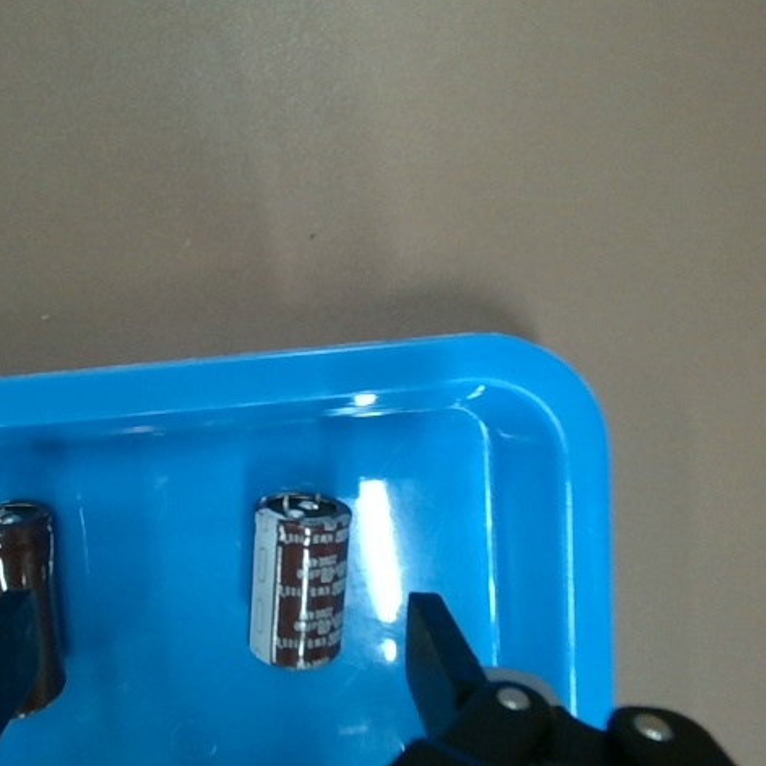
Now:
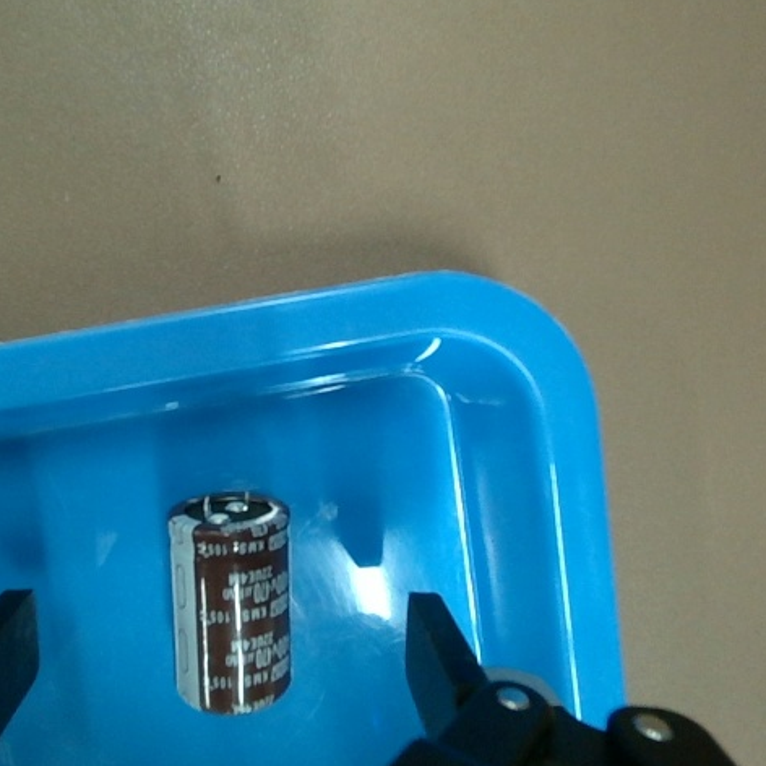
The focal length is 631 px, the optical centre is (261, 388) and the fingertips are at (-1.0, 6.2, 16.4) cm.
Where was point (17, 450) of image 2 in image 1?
[130, 444]
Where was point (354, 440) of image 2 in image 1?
[407, 457]
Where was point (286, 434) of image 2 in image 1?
[352, 447]
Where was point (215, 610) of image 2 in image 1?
[289, 585]
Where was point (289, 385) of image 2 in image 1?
[355, 409]
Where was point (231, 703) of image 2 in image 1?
[295, 660]
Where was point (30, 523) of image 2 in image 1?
[136, 503]
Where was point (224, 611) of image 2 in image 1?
[296, 587]
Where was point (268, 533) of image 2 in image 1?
[336, 528]
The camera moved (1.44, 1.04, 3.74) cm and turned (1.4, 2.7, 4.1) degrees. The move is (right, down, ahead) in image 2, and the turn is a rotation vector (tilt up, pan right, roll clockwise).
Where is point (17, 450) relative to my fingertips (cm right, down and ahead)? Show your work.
Same point in image 1: (130, 444)
Lens distortion: small
Without the rotation = (130, 444) rotated by (-1.4, -2.7, -4.1) degrees = (103, 471)
Shift in x = 103 - 17 = 86 px
Pixels from centre = 103 - 261 = -158 px
Depth = (focal length × move right - pixels from centre × move ahead) / shift = (631 × 1.44 - (-158) × 3.74) / 86 = (908.64 - (-590.92)) / 86 = 1499.56 / 86 = 17.4 cm
Right of the camera = (x - centre x) × depth / focal length = (17 - 261) × 17.4 / 631 = -6.7 cm
Down from the camera = (y - centre y) × depth / focal length = (450 - 388) × 17.4 / 631 = 1.7 cm
Offset = (right, down, depth) - fingertips = (-6.7, 1.7, 17.4) - (-1.0, 6.2, 16.4) = (-5.7, -4.5, 1.0) cm
Is that point where the fingertips would close? no
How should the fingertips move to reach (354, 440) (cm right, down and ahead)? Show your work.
Same point in image 1: (407, 457)
Lens distortion: small
Without the rotation = (407, 457) rotated by (-1.4, -2.7, -4.1) degrees = (381, 462)
Shift in x = 381 - 354 = 27 px
Pixels from centre = 381 - 261 = 120 px
Depth = (focal length × move right - pixels from centre × move ahead) / shift = (631 × 1.44 - 120 × 3.74) / 27 = (908.64 - 448.8) / 27 = 459.84 / 27 = 17.0 cm
Right of the camera = (x - centre x) × depth / focal length = (354 - 261) × 17.0 / 631 = 2.5 cm
Down from the camera = (y - centre y) × depth / focal length = (440 - 388) × 17.0 / 631 = 1.4 cm
Offset = (right, down, depth) - fingertips = (2.5, 1.4, 17.0) - (-1.0, 6.2, 16.4) = (3.5, -4.8, 0.6) cm
Is that point where the fingertips would close? no
